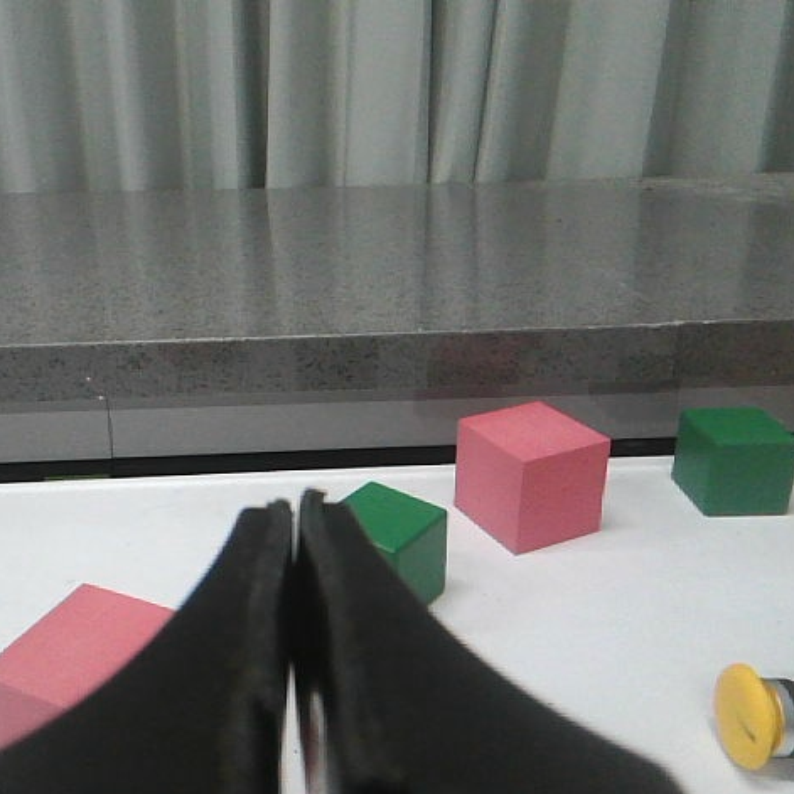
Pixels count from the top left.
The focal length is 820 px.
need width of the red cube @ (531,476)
81 millimetres.

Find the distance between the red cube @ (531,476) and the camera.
448 millimetres.

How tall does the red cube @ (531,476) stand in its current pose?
60 millimetres.

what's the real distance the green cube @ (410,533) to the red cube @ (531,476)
90 millimetres.

